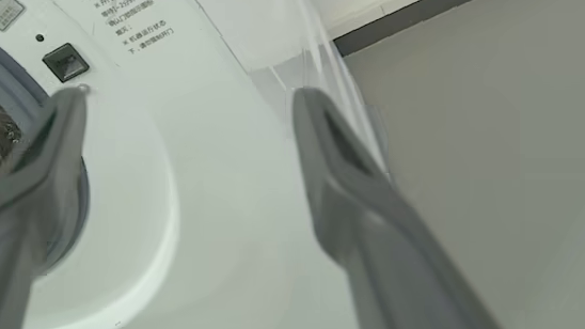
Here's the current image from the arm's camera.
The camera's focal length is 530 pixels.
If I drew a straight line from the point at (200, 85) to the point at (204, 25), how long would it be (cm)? 4.1 cm
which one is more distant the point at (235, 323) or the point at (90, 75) The point at (235, 323)
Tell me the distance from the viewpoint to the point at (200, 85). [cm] 30.2 cm
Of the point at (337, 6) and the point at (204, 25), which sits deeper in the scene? The point at (337, 6)
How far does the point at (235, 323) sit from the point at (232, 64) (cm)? 26.9 cm
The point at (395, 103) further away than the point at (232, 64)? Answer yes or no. Yes
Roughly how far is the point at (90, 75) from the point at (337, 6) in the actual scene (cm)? 68.8 cm
